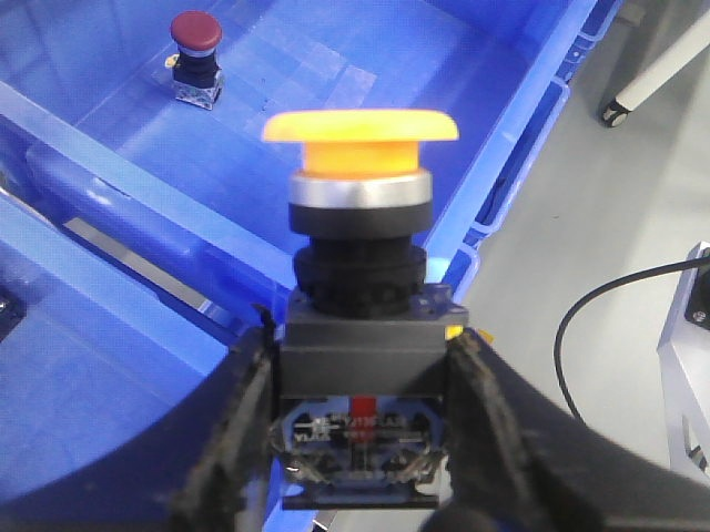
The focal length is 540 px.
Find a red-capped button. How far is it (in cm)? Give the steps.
Location: (195, 30)
Edges: (171, 31), (221, 31)
Apparent size = 221 − 171 = 50 px
Real size ≈ 3.7 cm
Distance = focal length × real size / apparent size = 540 × 3.7 / 50 = 40.0 cm
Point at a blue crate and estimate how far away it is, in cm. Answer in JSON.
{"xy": [100, 111], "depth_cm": 45.7}
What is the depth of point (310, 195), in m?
0.098
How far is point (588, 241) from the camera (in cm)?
141.9
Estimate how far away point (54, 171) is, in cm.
27.9
